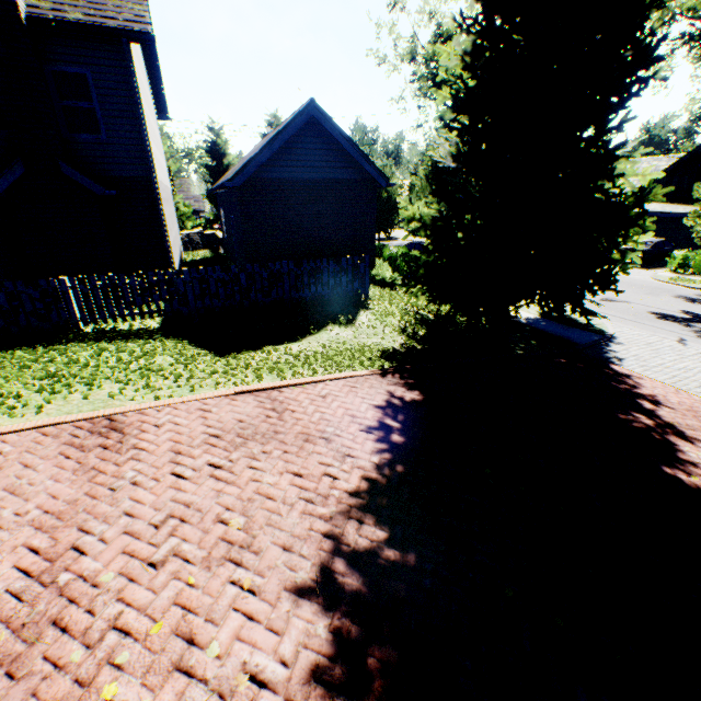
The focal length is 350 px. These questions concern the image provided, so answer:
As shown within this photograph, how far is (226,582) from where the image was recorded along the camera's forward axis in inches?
126

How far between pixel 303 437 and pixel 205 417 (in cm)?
168

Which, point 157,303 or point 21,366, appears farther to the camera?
point 157,303

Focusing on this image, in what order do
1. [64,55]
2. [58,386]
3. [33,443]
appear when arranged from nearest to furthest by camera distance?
1. [33,443]
2. [58,386]
3. [64,55]

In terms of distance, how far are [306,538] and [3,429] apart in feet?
15.9

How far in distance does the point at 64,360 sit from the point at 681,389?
1393 cm

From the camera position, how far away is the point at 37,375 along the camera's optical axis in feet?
21.5

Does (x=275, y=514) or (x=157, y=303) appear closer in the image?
(x=275, y=514)

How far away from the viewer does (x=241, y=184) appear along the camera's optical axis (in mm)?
11672

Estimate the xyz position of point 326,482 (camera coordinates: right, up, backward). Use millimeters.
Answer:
(-300, -1681, -4465)

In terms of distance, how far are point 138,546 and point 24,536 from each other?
120 cm

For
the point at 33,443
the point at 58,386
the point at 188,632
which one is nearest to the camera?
the point at 188,632

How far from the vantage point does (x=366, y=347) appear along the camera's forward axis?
9.36 meters

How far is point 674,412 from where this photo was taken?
724cm

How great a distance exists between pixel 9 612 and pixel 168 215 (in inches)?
496

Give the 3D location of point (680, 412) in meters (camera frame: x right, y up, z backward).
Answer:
(6.85, -1.28, -7.27)

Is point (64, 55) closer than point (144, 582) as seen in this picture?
No

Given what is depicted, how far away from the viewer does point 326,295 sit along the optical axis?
1107cm

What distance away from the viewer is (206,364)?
25.0ft

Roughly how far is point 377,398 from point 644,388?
6679 millimetres

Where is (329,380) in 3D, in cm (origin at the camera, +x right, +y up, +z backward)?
(-44, -62, -717)

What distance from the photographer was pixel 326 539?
3.68 m

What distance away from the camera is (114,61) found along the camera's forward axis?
31.0ft
